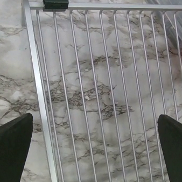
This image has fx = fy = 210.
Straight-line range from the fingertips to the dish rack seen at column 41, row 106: 11.2 centimeters.
